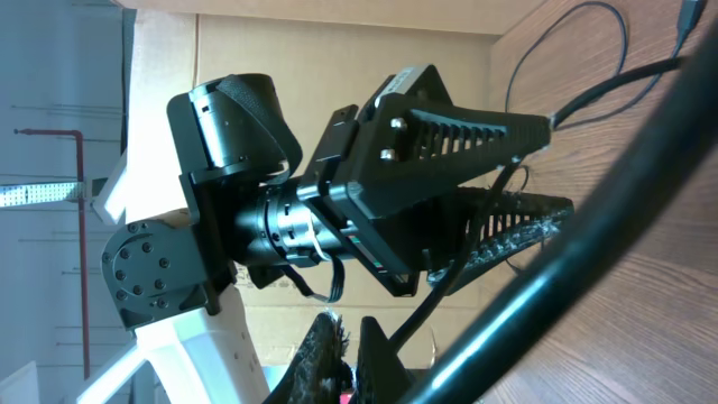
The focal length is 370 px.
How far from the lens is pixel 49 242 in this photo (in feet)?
8.004

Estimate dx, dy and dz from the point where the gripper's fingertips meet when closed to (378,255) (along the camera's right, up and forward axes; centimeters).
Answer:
(1.2, 0.7, 8.8)

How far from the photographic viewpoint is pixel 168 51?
0.778m

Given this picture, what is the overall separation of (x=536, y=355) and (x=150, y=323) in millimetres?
603

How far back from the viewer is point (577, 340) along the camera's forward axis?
50.4 cm

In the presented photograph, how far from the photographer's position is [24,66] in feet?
7.686

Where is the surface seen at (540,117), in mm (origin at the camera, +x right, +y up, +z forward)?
(73, 33, 144)

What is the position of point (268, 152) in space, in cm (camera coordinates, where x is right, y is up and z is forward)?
(-5.4, 3.0, 22.8)

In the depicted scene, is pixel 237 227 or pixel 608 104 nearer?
pixel 237 227

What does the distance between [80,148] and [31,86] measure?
0.474m

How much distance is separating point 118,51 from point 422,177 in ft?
9.824

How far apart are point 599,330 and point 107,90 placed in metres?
2.964

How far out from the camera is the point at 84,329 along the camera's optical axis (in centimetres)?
253.5

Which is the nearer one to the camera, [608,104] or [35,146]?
[608,104]

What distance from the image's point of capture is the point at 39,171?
2.390 m

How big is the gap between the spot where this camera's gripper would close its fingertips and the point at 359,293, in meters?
0.757

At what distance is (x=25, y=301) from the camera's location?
7.982 feet

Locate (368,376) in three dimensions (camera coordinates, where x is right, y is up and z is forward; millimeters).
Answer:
(2, -32, 66)

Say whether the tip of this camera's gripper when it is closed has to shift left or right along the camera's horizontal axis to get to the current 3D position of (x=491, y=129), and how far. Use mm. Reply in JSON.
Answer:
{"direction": "right", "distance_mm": 58}

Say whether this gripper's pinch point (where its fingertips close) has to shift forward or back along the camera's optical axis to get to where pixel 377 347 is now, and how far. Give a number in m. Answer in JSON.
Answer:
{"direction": "back", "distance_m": 0.020}

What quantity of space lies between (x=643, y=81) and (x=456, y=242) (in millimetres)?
374

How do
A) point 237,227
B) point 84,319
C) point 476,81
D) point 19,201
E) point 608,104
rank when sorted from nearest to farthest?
1. point 237,227
2. point 608,104
3. point 476,81
4. point 19,201
5. point 84,319

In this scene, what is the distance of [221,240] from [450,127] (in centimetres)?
16.1

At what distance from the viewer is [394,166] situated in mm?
151

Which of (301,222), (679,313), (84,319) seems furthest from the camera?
(84,319)

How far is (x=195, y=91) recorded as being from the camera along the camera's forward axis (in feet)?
0.726
